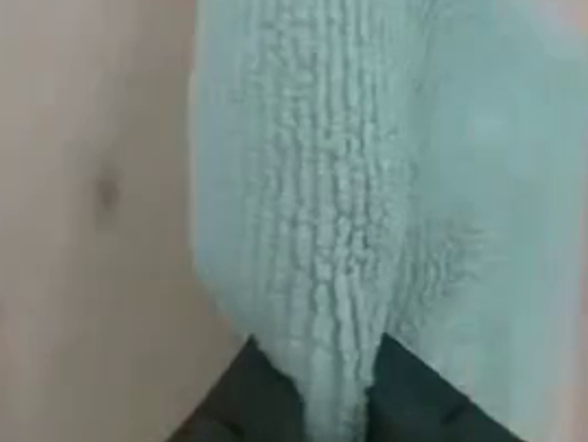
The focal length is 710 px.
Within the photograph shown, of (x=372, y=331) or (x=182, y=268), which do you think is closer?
(x=372, y=331)

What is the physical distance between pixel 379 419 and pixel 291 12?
61 mm

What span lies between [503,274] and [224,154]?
0.302ft

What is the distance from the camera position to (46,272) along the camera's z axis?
0.140 metres

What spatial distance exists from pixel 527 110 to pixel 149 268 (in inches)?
3.93

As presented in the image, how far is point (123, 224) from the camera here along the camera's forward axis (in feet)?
0.482

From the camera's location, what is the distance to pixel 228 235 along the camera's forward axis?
98 millimetres

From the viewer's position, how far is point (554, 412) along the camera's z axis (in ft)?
0.587

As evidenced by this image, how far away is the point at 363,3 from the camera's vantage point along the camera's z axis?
11.0cm

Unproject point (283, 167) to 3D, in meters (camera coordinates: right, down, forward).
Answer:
(-0.002, -0.007, 0.098)

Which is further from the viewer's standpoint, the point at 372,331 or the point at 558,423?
the point at 558,423

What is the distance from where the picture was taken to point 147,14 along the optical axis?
0.155 metres

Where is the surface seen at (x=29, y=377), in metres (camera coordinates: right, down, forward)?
(-0.053, 0.031, 0.136)

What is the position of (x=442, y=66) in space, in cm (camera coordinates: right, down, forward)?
(3.3, -3.4, 16.1)

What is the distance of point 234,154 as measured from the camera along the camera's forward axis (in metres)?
0.101

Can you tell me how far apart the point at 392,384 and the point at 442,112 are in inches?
3.68

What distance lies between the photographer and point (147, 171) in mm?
150

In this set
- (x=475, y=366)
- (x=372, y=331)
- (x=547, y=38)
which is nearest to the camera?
(x=372, y=331)

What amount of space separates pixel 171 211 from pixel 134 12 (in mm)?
45

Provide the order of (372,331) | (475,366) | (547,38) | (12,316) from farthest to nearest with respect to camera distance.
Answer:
(547,38)
(475,366)
(12,316)
(372,331)

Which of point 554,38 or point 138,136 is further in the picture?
point 554,38

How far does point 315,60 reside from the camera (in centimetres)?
10.4
